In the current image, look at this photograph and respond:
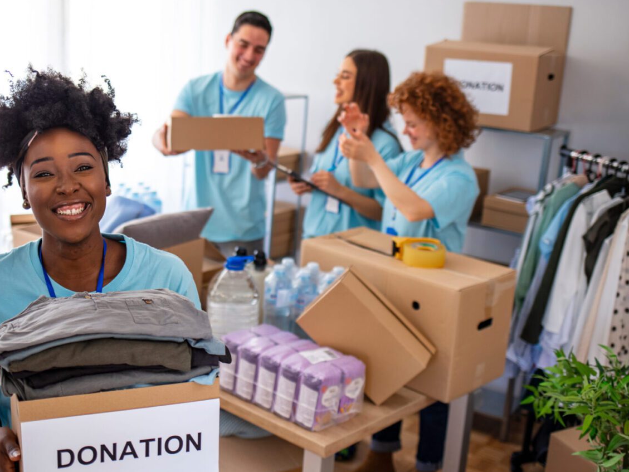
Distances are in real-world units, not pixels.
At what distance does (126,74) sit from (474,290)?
8.49 ft

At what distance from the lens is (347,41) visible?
173 inches

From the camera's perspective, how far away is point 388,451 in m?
2.98

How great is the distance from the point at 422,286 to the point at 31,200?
114cm

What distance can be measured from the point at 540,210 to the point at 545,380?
4.25 ft

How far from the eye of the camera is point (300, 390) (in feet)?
6.46

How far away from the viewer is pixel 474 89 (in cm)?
352

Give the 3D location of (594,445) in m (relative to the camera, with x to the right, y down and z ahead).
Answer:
(0.75, 0.56, 2.17)

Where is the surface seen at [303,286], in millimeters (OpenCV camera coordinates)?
(-32, 151, 2350)

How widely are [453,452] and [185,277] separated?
1.35 metres

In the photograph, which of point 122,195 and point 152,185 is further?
point 152,185

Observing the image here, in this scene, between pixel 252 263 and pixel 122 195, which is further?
pixel 122 195

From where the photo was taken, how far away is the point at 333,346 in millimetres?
2162

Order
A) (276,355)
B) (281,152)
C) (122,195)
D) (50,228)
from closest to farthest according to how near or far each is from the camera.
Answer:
(50,228) → (276,355) → (122,195) → (281,152)

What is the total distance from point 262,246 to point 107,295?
2.42 metres

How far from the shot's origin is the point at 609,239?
2.94m

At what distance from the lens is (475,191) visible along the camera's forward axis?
113 inches

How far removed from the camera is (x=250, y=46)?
329cm

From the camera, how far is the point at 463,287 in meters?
2.10

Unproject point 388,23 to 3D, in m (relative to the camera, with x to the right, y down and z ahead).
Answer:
(0.39, -1.12, 4.22)

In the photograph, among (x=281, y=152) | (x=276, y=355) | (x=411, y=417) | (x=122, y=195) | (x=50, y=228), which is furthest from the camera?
(x=281, y=152)

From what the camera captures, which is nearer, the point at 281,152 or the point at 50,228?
the point at 50,228

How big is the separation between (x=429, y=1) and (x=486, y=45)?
564mm
